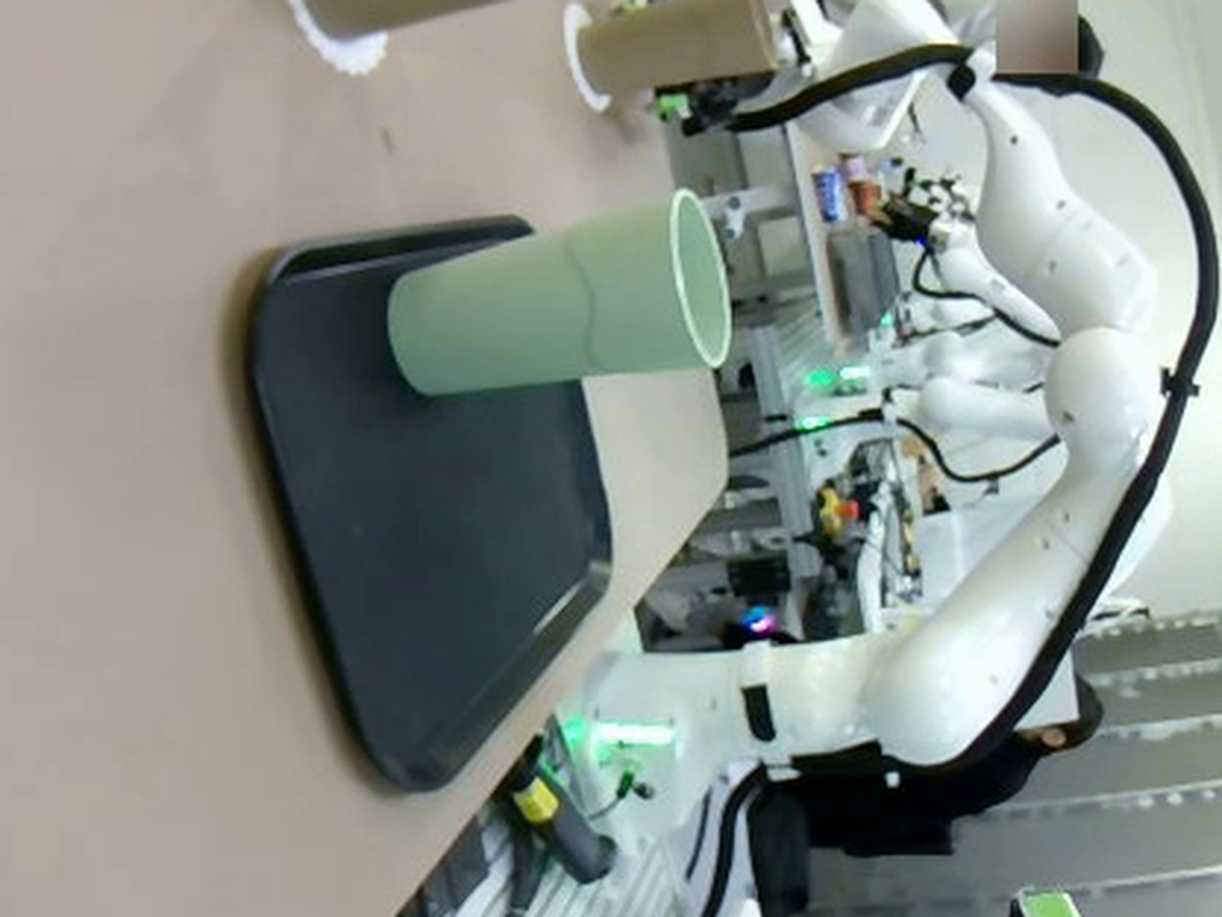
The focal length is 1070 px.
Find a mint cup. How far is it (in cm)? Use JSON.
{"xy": [568, 307], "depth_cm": 48.6}
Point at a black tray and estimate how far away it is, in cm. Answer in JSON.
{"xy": [439, 559], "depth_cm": 54.9}
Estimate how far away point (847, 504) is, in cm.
252.6
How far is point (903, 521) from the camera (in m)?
2.867
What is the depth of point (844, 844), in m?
3.092
